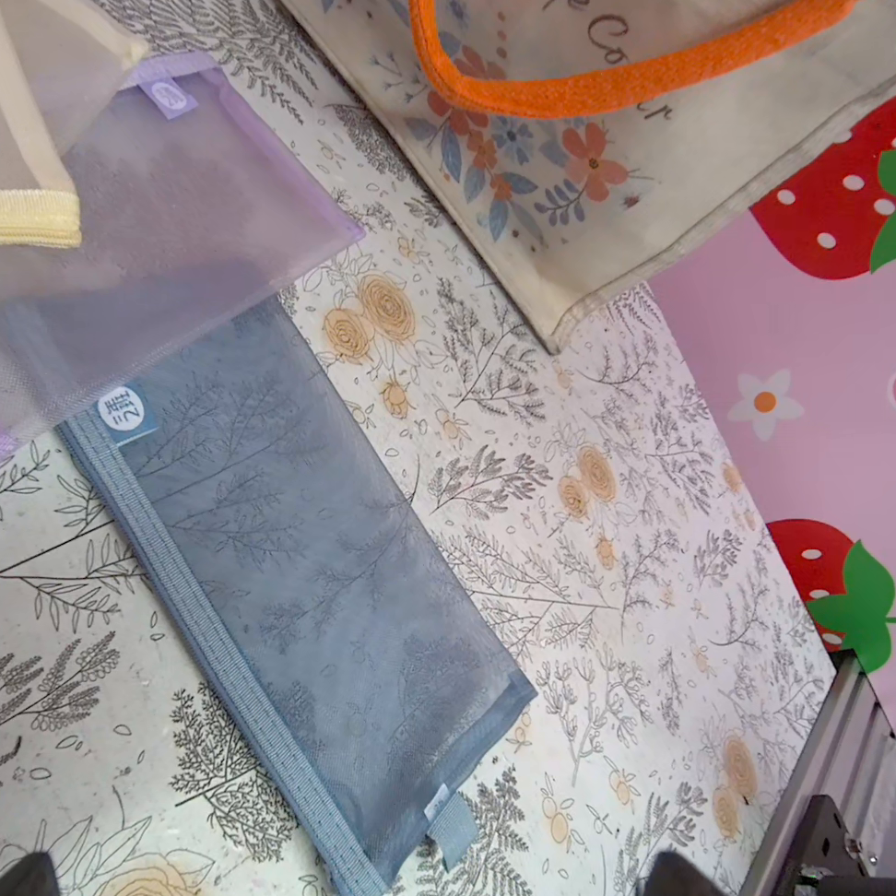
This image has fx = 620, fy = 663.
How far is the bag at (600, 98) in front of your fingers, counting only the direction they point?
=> 26.4 cm
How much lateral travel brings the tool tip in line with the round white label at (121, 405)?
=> 8.7 cm to the left
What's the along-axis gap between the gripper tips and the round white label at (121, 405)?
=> 15.6 cm
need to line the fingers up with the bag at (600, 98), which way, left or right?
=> right
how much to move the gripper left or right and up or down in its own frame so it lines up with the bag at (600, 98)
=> 10.7 cm to the right, 12.2 cm up
